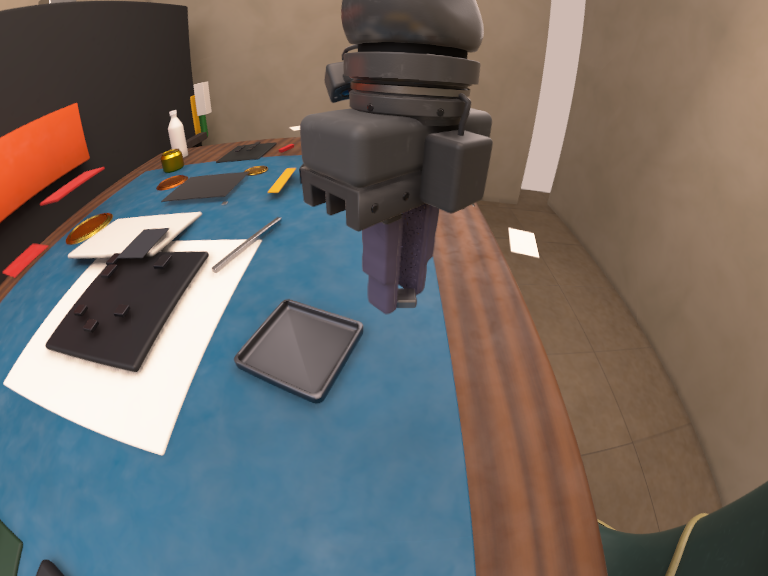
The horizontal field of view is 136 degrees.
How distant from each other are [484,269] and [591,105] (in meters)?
2.215

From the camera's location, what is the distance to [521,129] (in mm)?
2122

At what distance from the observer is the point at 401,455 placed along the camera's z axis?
0.982 feet

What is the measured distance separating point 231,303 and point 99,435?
284mm

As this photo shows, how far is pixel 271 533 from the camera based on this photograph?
226 mm

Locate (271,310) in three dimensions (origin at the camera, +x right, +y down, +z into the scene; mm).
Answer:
(-166, 33, 455)

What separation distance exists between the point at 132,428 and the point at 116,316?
0.652 ft

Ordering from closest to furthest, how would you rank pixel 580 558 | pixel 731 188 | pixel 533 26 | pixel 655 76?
pixel 580 558, pixel 731 188, pixel 655 76, pixel 533 26

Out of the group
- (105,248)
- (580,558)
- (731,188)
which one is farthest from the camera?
(731,188)

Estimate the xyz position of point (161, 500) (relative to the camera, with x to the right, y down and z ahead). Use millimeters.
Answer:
(-232, 221, 227)

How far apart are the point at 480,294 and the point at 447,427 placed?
0.805 ft

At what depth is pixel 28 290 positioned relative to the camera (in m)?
0.451

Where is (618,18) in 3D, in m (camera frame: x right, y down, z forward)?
(1.538, -1.767, 1.173)

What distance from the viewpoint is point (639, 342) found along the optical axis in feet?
4.424

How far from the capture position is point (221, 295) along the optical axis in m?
0.471

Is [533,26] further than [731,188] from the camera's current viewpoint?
Yes

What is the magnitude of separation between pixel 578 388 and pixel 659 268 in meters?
0.853

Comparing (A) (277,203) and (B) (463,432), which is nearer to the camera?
(B) (463,432)

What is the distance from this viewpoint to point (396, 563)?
213 millimetres

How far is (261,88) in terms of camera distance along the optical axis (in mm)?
1943

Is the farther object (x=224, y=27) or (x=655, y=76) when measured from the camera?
(x=224, y=27)

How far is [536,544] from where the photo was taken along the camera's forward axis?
0.720 feet

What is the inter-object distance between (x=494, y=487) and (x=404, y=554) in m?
0.114
